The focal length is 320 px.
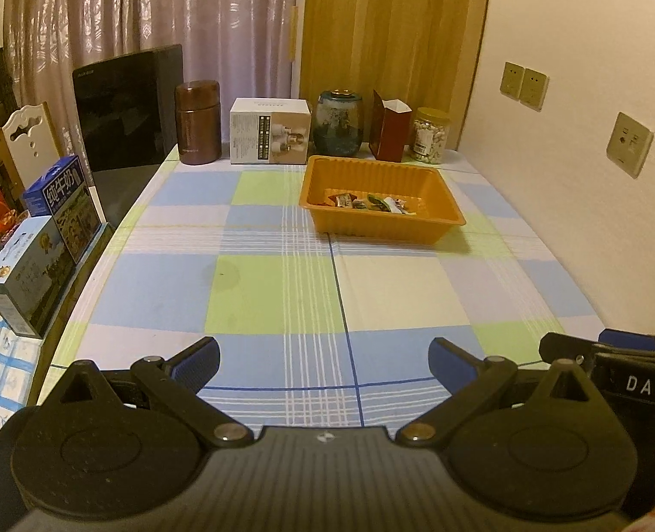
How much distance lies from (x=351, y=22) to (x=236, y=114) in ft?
1.254

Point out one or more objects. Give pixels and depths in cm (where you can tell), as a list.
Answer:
- thermos (198, 121): 63.1 cm
- table (289, 291): 43.1 cm
- carved chair (26, 136)

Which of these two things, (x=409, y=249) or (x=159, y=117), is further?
(x=159, y=117)

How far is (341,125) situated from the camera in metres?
0.712

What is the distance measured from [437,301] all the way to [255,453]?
41.8cm

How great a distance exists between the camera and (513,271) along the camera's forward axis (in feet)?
1.634

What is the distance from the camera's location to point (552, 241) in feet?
1.825

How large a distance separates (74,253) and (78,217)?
0.117 m

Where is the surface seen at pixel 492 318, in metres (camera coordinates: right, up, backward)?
(0.237, -0.077, -0.414)

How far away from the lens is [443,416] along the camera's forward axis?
6.5 centimetres

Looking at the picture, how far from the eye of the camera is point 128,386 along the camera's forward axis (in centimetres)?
7.8

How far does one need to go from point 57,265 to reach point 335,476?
3.141 ft

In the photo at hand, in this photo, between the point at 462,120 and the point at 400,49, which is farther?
the point at 462,120

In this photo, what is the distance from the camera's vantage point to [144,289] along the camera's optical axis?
40.0cm

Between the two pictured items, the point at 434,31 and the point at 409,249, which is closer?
the point at 409,249

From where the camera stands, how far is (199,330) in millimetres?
365

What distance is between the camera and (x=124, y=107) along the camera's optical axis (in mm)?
744

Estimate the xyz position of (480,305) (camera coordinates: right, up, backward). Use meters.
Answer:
(0.225, -0.058, -0.433)
